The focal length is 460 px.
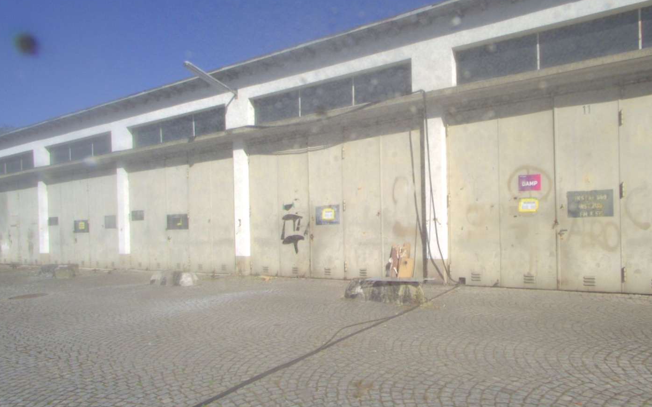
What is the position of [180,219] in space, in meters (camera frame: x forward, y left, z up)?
(15.24, 4.62, -0.51)

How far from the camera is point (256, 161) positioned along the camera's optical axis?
13.1m

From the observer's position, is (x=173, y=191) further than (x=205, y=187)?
Yes

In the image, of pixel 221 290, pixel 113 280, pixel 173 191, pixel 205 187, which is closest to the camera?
pixel 221 290

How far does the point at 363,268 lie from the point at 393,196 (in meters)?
1.82

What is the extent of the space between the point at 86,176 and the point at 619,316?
18.6 metres

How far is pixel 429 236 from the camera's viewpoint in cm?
962

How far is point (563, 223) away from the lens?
26.6ft

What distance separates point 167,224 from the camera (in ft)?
51.2

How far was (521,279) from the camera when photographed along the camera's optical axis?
853cm

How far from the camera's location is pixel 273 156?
1272 cm

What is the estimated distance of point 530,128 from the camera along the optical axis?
853 centimetres

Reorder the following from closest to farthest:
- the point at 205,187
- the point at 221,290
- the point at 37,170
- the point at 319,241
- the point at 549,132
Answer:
the point at 549,132, the point at 221,290, the point at 319,241, the point at 205,187, the point at 37,170

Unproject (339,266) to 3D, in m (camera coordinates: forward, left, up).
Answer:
(11.26, -0.33, -1.48)

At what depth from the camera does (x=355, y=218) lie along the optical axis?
11.0 meters

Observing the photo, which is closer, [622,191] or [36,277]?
[622,191]

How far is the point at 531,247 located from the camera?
27.7 ft

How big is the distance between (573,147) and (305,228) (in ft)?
21.7

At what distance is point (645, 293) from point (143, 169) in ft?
49.4

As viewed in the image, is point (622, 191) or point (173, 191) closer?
point (622, 191)

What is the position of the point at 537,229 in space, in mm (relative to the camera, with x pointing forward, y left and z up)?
(8377, -4039, -477)

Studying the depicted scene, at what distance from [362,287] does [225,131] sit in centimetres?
714

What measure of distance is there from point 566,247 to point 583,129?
2.09 meters
